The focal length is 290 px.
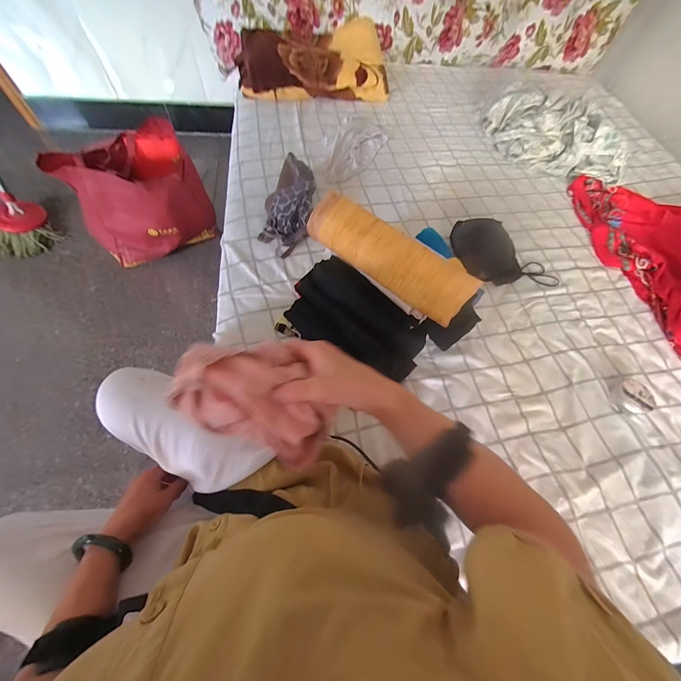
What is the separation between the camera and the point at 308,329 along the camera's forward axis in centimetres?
54.9

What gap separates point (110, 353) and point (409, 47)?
5.230ft

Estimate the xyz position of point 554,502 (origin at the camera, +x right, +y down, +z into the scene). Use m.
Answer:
(0.361, 0.273, 0.490)

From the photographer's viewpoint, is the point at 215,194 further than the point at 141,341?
Yes

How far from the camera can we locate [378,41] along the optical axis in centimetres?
107.2

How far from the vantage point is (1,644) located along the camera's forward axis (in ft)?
2.138

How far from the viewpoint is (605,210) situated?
874 millimetres

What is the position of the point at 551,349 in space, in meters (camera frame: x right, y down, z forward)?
(0.457, 0.020, 0.632)

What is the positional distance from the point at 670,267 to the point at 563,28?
1.182m

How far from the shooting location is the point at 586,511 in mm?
489

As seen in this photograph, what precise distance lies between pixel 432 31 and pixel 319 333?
136.8cm

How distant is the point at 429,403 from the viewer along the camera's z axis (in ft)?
1.855

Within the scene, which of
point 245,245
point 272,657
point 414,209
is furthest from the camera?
point 414,209

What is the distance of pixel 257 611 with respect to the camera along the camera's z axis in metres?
0.153

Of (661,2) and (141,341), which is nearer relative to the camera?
(141,341)

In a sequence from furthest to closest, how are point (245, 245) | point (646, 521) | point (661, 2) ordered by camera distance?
point (661, 2) → point (245, 245) → point (646, 521)

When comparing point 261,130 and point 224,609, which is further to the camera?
point 261,130

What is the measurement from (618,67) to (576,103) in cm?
105.4

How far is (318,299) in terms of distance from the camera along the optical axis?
528 mm

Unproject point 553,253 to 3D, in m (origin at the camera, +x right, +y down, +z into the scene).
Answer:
(0.555, -0.227, 0.758)

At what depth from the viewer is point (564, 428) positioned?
551mm

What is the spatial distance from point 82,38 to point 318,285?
79.74 inches

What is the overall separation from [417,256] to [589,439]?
0.475 metres
